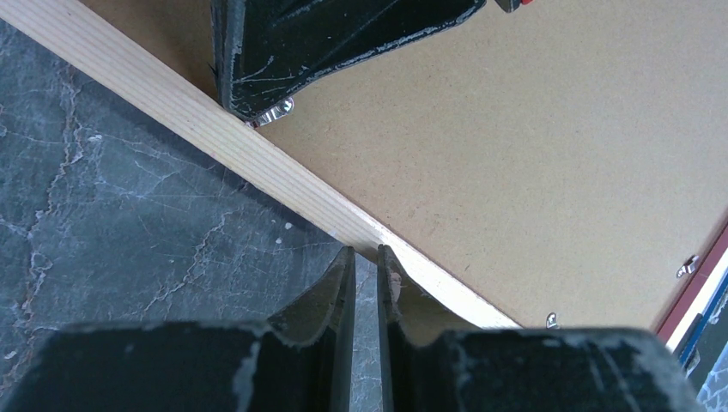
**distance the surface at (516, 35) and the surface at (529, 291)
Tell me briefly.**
Approximately 0.135 meters.

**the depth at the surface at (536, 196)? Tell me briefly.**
Approximately 0.196 meters.

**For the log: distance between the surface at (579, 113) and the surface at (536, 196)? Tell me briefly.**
Looks like 0.050 meters.

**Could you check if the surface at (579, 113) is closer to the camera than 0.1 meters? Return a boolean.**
false

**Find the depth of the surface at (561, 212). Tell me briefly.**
About 0.206 meters.

